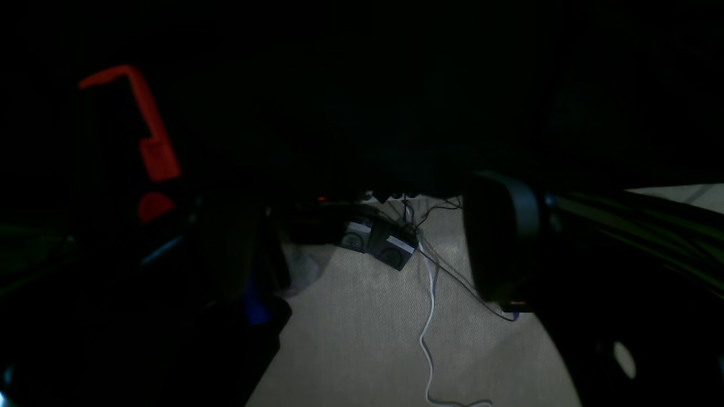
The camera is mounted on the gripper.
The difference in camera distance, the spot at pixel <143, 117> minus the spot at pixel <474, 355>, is -32.3 inches.
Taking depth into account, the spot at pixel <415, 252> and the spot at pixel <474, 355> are 15.2 inches apart.
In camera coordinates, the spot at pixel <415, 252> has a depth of 36.6 inches.
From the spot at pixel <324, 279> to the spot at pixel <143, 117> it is 34.5 inches.
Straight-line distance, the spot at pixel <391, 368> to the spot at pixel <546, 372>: 19.1 inches.
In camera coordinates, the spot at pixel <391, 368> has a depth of 40.0 inches.
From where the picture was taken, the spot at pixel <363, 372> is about 40.6 inches away.
